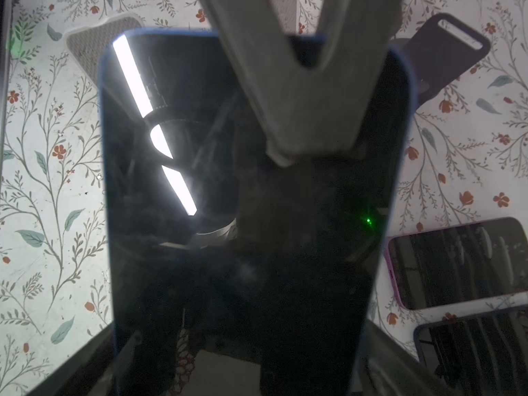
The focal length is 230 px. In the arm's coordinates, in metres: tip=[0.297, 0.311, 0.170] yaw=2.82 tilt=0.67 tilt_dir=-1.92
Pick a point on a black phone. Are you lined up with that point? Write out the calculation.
Black phone: pixel (468, 262)
Going straight down, the gripper lands at: (237, 281)
Gap right in the image: about 0.239 m
Gap up in the image: about 0.016 m
Image right, in the arm's axes = (cos(yaw), sin(yaw)) = (cos(2.82), sin(2.82)) = (-0.949, 0.316)
Image up, in the arm's axes = (-sin(yaw), cos(yaw)) = (-0.316, -0.949)
Move = gap right * image right + gap up * image up = 0.239 * (-0.949, 0.316) + 0.016 * (-0.316, -0.949) = (-0.232, 0.060) m
Goal = tip + move = (0.297, 0.311) + (-0.232, 0.060) = (0.065, 0.371) m
Distance to move = sqrt((-0.232)^2 + 0.060^2) = 0.240 m
Lined up (within 0.02 m)? 0.240 >= 0.02, so no
